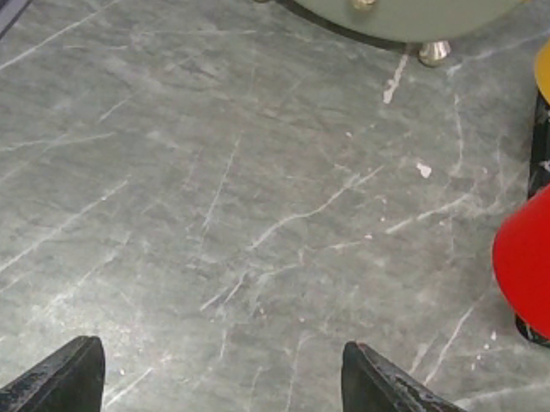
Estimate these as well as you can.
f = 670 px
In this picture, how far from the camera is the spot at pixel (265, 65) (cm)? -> 53.0 cm.
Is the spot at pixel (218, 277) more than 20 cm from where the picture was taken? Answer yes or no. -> Yes.
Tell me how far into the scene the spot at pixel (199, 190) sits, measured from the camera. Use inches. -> 17.9 in.
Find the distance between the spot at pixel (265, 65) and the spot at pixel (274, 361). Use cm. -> 24.1 cm.
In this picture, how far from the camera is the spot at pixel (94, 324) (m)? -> 0.386 m.
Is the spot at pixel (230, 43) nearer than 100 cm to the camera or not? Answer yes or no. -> Yes.
